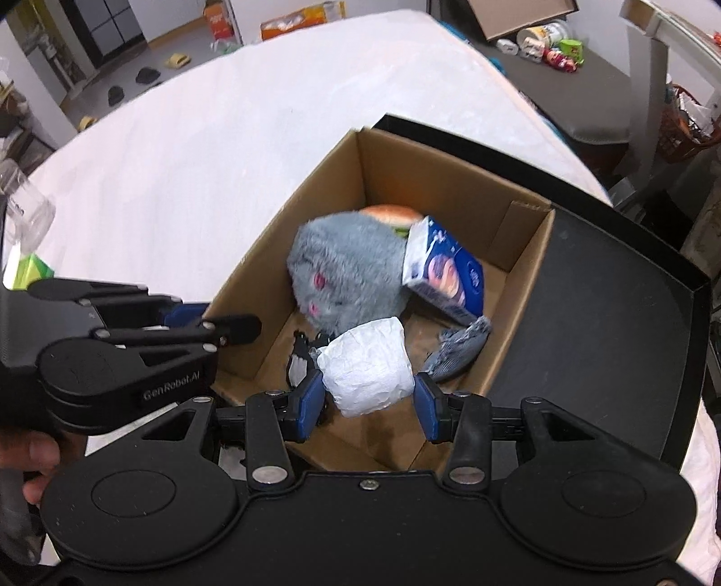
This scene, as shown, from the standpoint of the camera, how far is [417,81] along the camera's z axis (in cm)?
40.0

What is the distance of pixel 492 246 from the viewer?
0.255 metres

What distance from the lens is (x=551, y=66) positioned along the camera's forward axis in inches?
19.15

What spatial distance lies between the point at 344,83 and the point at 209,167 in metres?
0.225

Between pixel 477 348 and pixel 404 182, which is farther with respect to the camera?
pixel 404 182

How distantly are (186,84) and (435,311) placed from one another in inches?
24.47

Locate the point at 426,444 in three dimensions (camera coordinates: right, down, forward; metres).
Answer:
(0.040, 0.103, 0.218)

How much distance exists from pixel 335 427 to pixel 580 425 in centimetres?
19.4

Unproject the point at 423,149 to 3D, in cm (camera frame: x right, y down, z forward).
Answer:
(3.7, -10.2, 21.2)

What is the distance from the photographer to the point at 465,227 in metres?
0.256

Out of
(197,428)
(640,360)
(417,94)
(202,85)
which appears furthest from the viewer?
(202,85)

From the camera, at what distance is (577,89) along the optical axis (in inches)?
17.73

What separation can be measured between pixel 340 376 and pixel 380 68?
1.557 feet

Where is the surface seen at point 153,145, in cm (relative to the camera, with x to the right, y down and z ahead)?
(-33.9, -24.1, 40.8)

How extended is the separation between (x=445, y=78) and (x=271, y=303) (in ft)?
1.321

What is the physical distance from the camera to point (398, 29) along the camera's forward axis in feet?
1.562

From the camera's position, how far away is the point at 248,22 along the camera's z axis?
103.9 cm

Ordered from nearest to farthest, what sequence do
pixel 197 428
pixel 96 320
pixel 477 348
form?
pixel 197 428
pixel 96 320
pixel 477 348

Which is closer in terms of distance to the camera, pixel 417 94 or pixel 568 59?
pixel 417 94

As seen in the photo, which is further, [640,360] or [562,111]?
[562,111]

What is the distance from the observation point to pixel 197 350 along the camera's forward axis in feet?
0.454

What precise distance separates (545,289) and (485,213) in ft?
0.327

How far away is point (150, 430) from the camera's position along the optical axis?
2.63 inches
